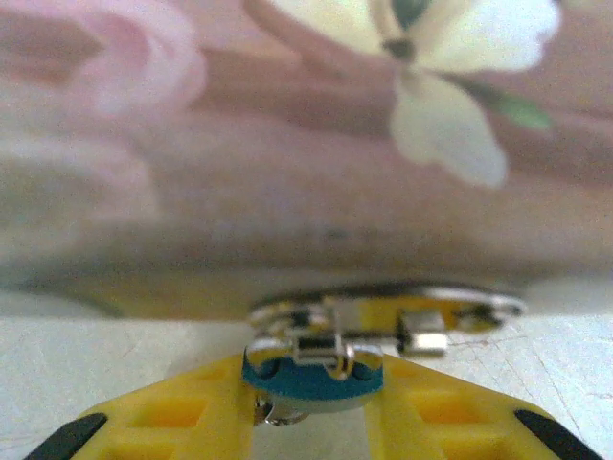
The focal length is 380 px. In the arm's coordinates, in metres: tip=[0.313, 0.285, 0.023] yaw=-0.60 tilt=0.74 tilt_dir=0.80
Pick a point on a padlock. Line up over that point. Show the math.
Padlock: at (313, 380)
Going straight down, the gripper lands at: (308, 373)
Error right in the image ≈ -0.003 m
Error up in the image ≈ 0.001 m
Image right, in the arm's axes = (cos(yaw), sin(yaw)) = (cos(-0.60), sin(-0.60)) = (0.825, -0.565)
Image up, in the arm's axes = (-sin(yaw), cos(yaw)) = (0.565, 0.825)
Move = error right × image right + error up × image up = -0.003 × (0.825, -0.565) + 0.001 × (0.565, 0.825) = (-0.002, 0.003) m
New position = tip + move = (0.313, 0.285) + (-0.002, 0.003) = (0.311, 0.288) m
Distance to move = √((-0.002)² + 0.003²) = 0.004 m
Lined up before the move (within 0.02 m)? 0.004 < 0.02, so yes
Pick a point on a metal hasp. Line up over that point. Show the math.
Metal hasp: at (421, 321)
Going straight down, the gripper lands at: (308, 373)
Error right in the image ≈ 0.007 m
Error up in the image ≈ 0.010 m
Image right, in the arm's axes = (cos(yaw), sin(yaw)) = (cos(-0.60), sin(-0.60)) = (0.825, -0.565)
Image up, in the arm's axes = (-sin(yaw), cos(yaw)) = (0.565, 0.825)
Move = error right × image right + error up × image up = 0.007 × (0.825, -0.565) + 0.010 × (0.565, 0.825) = (0.011, 0.004) m
New position = tip + move = (0.313, 0.285) + (0.011, 0.004) = (0.324, 0.289) m
Distance to move = √(0.011² + 0.004²) = 0.012 m
Lined up before the move (within 0.02 m)? 0.012 < 0.02, so yes
